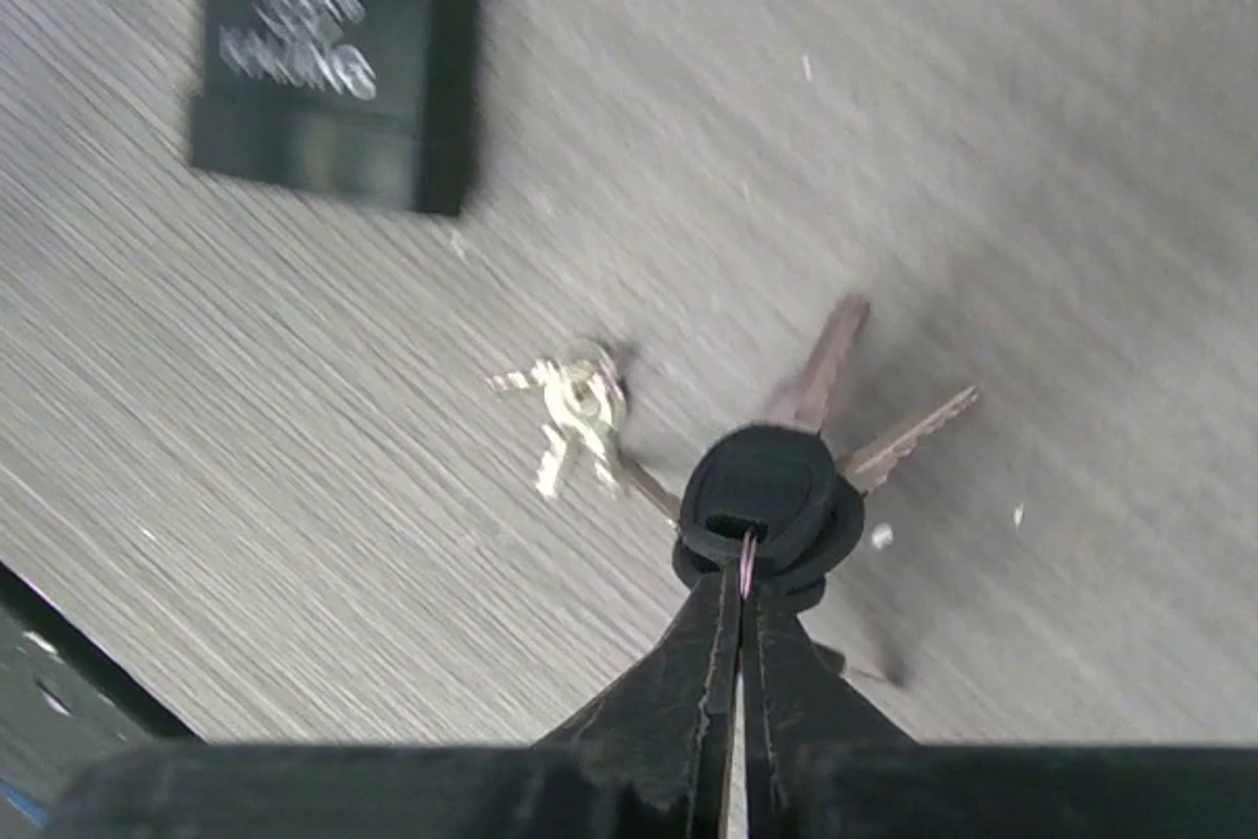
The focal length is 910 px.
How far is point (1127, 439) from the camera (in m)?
0.180
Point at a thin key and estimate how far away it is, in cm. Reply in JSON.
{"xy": [866, 464], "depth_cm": 17.9}
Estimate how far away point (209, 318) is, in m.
0.224
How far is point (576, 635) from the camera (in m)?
0.225
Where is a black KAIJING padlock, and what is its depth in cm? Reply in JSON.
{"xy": [332, 113], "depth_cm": 17.1}
